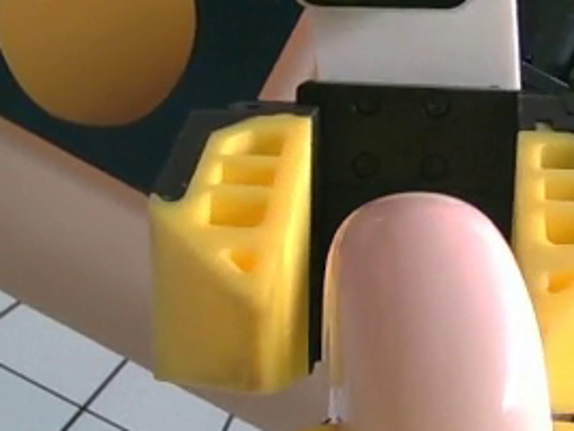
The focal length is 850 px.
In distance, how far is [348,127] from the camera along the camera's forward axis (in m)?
0.20

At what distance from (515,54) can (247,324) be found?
10.9 cm

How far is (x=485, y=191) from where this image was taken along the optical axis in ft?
0.64

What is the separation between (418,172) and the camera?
0.645 feet

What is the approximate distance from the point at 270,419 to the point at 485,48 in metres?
0.65

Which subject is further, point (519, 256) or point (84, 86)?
point (84, 86)

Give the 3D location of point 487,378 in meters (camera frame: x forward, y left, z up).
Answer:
(0.077, -0.018, -0.015)

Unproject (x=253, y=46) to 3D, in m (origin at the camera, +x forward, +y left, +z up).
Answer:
(0.747, 0.027, 0.148)

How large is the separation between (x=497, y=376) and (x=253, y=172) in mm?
93

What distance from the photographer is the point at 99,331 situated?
82.0cm

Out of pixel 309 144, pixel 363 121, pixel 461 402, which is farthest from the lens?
pixel 363 121

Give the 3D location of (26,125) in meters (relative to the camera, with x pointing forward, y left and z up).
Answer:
(0.793, 0.227, 0.081)

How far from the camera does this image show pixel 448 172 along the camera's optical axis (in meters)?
0.20

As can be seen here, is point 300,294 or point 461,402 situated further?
point 300,294

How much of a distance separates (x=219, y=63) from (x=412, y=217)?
2.242 feet

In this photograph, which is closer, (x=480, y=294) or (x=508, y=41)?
(x=480, y=294)

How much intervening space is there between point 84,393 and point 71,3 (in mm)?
332

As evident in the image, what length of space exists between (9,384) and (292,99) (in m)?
0.32

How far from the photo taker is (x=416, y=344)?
0.08 metres

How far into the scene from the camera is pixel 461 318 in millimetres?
79

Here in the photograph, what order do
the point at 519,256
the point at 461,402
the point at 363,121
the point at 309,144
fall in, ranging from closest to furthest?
the point at 461,402, the point at 519,256, the point at 309,144, the point at 363,121

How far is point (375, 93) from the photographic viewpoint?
7.61 inches

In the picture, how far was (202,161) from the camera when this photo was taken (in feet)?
0.54
